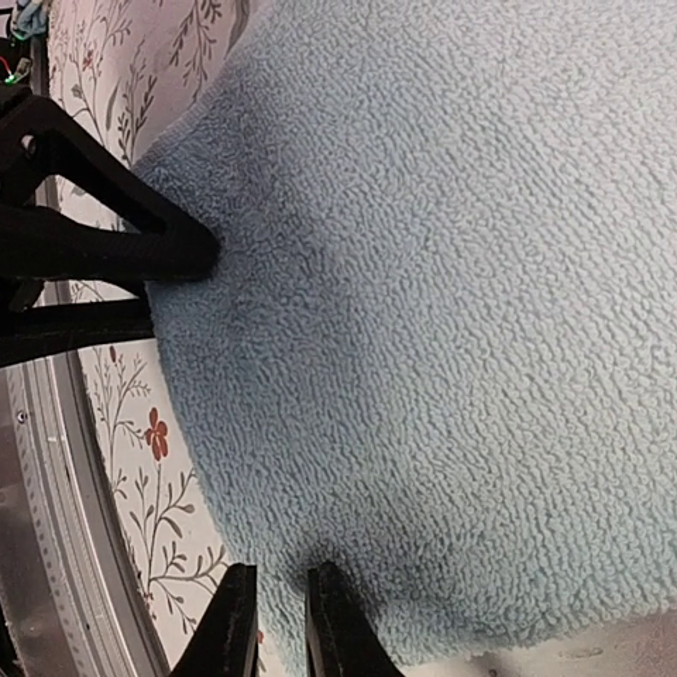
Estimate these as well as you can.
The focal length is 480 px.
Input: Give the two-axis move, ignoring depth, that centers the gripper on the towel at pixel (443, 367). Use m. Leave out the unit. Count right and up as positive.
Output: [0.028, 0.047]
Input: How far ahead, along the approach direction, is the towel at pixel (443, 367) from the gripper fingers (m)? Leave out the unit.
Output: 0.008
